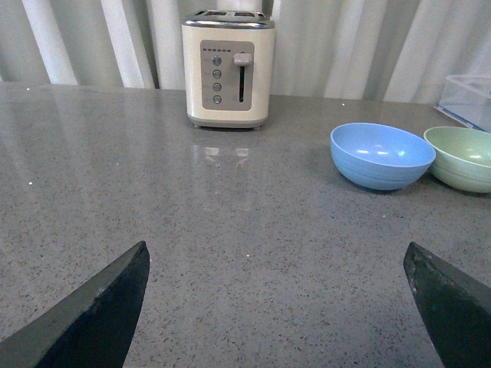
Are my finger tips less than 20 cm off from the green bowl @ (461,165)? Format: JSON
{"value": false}
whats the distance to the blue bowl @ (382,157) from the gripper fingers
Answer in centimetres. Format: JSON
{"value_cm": 40}
